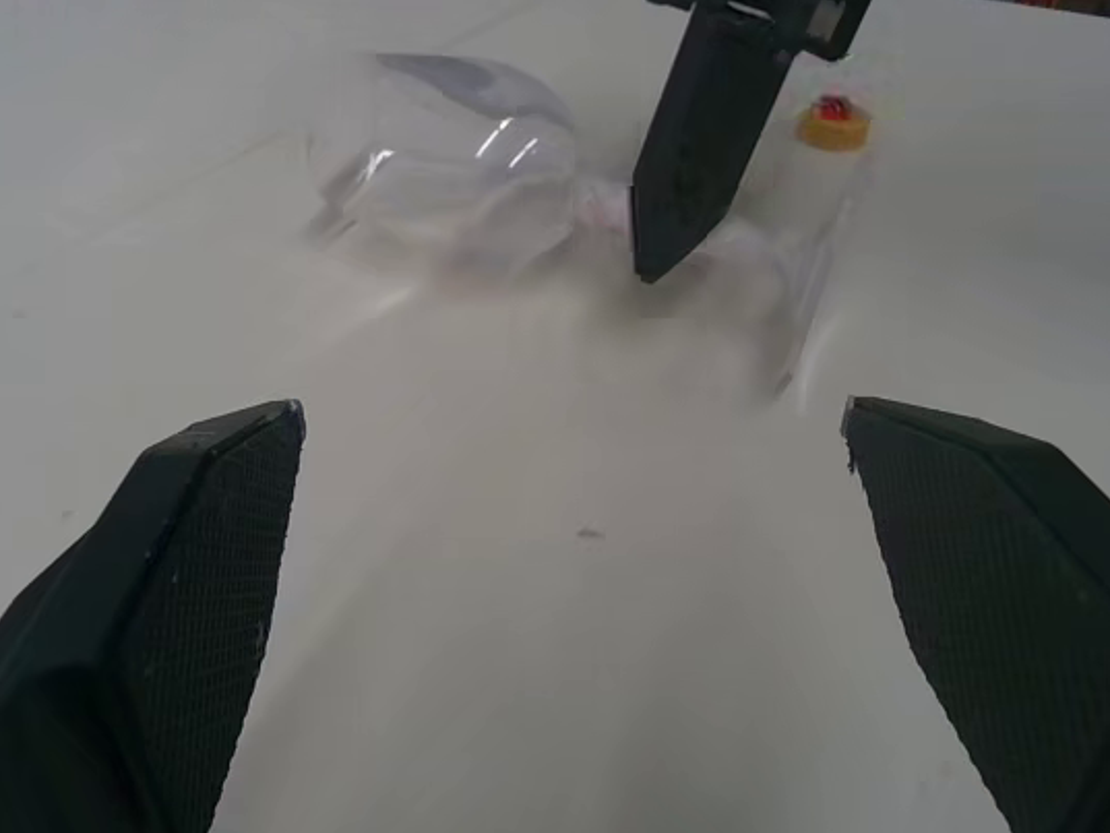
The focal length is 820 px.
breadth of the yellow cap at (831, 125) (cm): 3.1
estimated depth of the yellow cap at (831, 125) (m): 0.356
